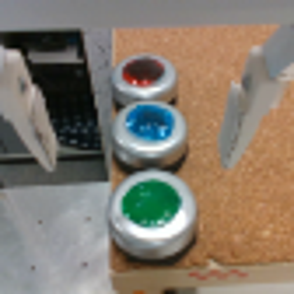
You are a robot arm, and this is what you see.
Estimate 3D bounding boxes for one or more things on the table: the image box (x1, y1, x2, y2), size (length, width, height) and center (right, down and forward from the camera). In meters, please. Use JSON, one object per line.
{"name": "silver round push button", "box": [108, 172, 196, 259], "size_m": [0.066, 0.062, 0.042], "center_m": [0.004, 0.054, 0.284]}
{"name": "silver round push button", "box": [112, 102, 189, 168], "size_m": [0.063, 0.062, 0.045], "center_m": [0.004, -0.005, 0.333]}

